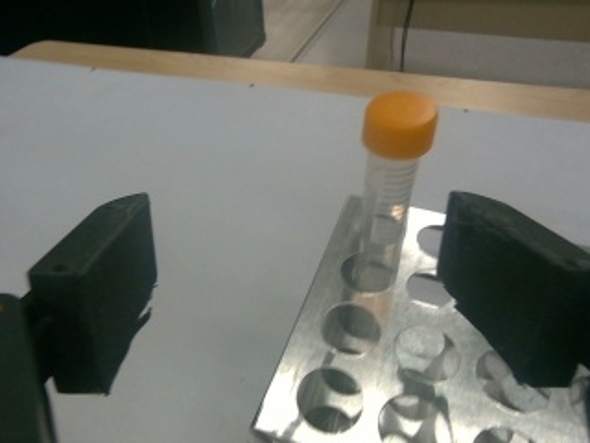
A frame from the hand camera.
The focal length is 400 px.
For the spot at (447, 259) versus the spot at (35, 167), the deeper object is the spot at (35, 167).
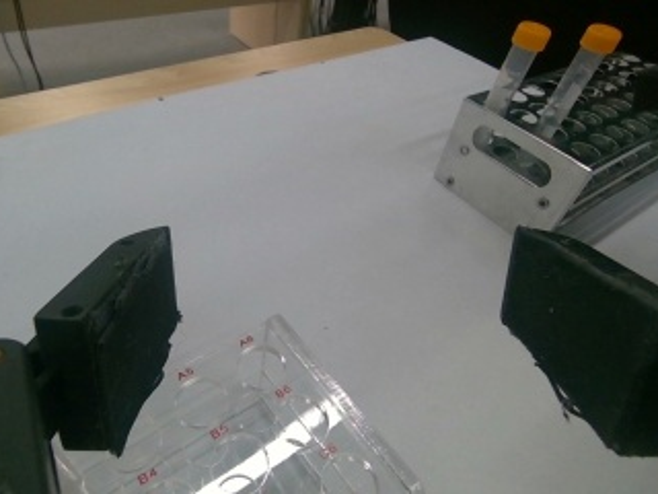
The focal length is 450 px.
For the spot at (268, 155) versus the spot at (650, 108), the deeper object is the spot at (268, 155).
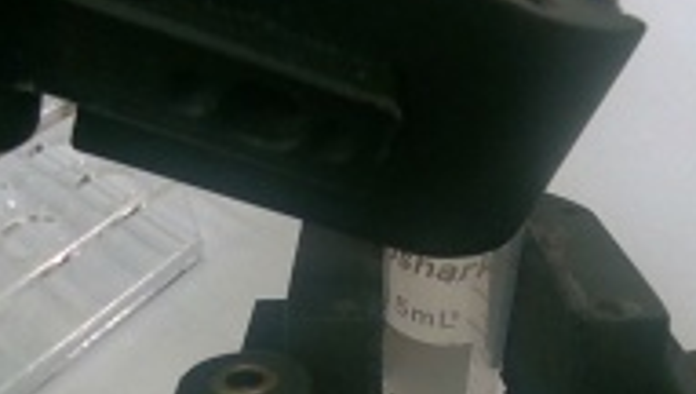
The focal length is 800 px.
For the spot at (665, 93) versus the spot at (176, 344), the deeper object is the spot at (665, 93).
